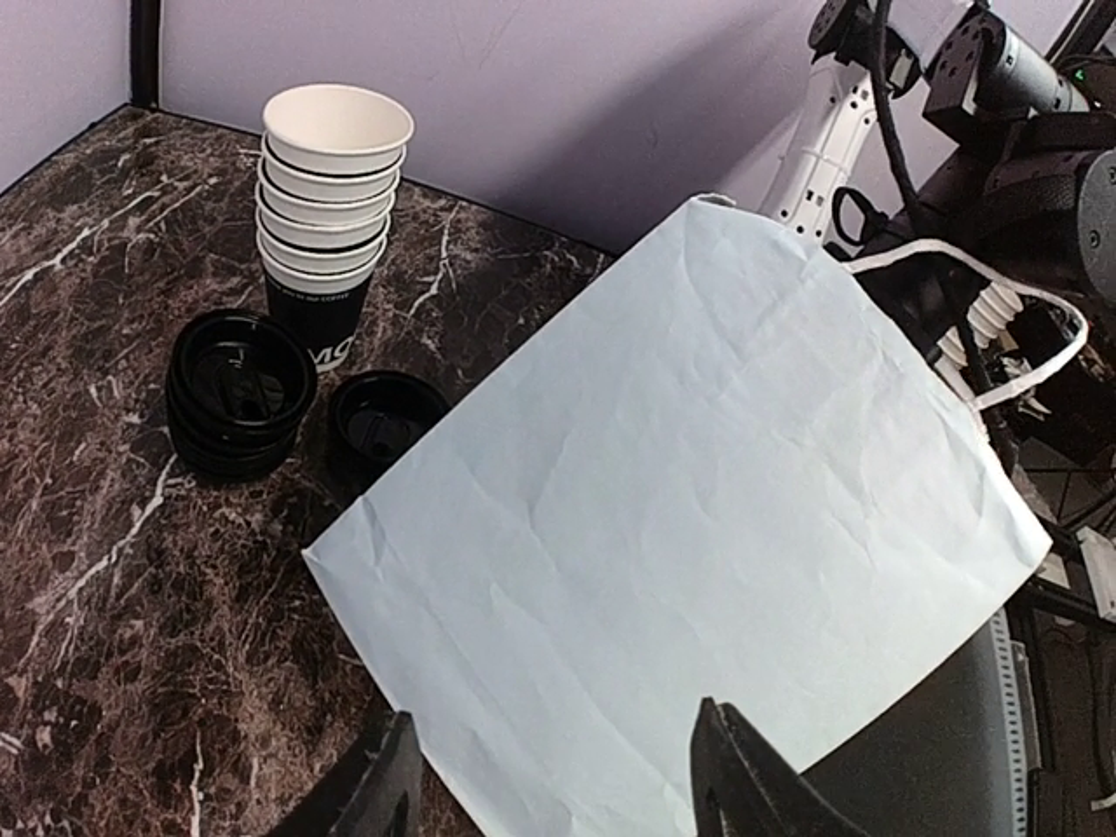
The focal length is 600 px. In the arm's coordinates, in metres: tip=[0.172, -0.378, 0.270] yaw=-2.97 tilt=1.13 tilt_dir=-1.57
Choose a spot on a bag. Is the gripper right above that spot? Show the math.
Bag: pixel (698, 506)
Where the gripper would land: (398, 796)
Offset right in the picture ~ 0.073 m
Offset up in the picture ~ 0.090 m
Picture right, in the arm's axes = (cos(yaw), sin(yaw)) = (cos(-2.97), sin(-2.97)) = (-0.985, -0.171)
Picture up, in the arm's axes = (-sin(yaw), cos(yaw)) = (0.171, -0.985)
Move = offset right * picture right + offset up * picture up = 0.073 * (-0.985, -0.171) + 0.090 * (0.171, -0.985) = (-0.057, -0.101) m
Goal = tip + move = (0.172, -0.378) + (-0.057, -0.101) = (0.115, -0.479) m
Length of the move = sqrt((-0.057)**2 + (-0.101)**2) = 0.116 m
Lined up (within 0.02 m)? 0.116 >= 0.02, so no
